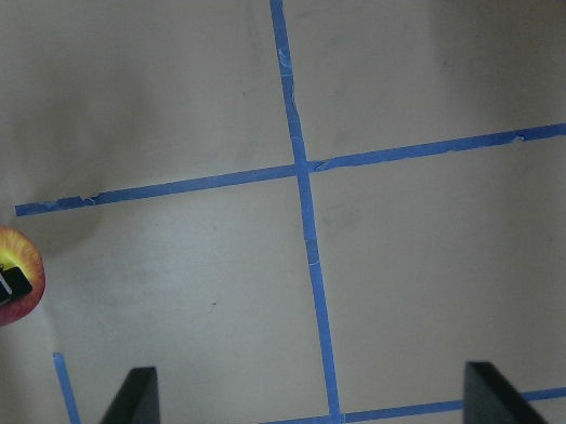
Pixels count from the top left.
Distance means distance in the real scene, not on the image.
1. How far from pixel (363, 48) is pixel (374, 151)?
Around 3.3 inches, point to point.
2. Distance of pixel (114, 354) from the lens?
18.2 inches, roughly.
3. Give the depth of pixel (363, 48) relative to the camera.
It's roughly 15.3 inches from the lens.
